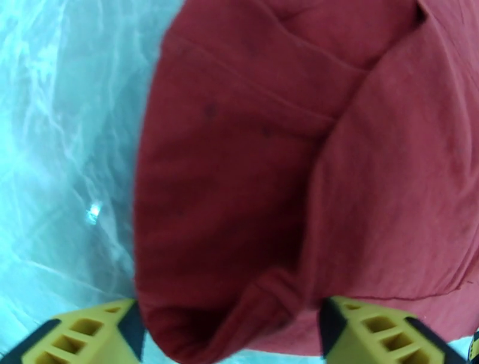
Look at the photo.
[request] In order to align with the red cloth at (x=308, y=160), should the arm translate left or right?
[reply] It's right for the red cloth at (x=308, y=160).
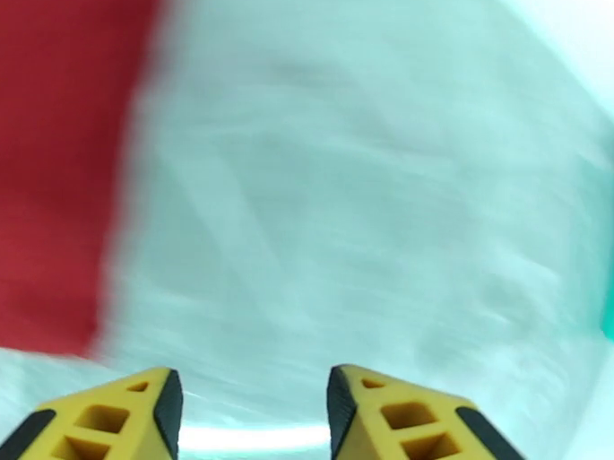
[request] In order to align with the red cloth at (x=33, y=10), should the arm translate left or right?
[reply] It's left for the red cloth at (x=33, y=10).
